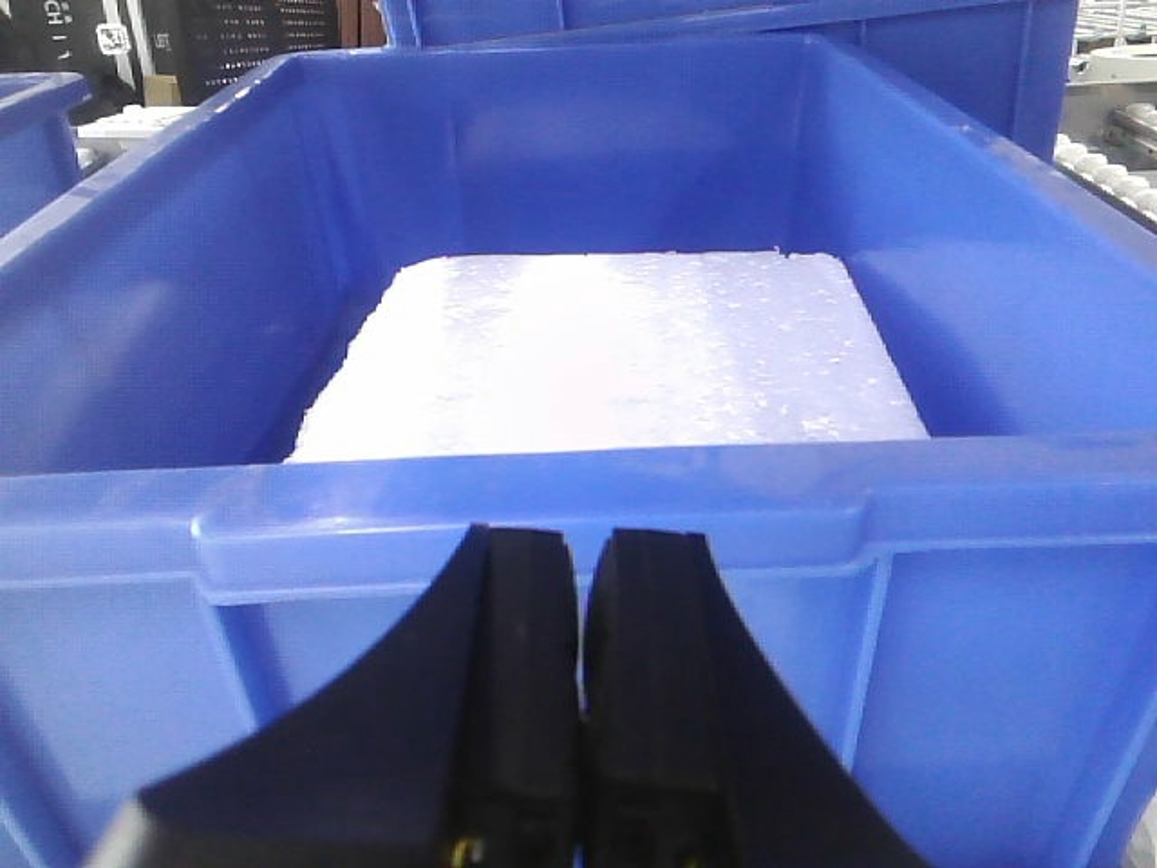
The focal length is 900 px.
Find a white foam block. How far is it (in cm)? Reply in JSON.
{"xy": [489, 353], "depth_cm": 40.7}
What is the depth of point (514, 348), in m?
0.409
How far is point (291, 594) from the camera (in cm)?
16.9
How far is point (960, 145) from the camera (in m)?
0.345
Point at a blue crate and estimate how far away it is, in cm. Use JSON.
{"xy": [946, 592], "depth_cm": 18.9}
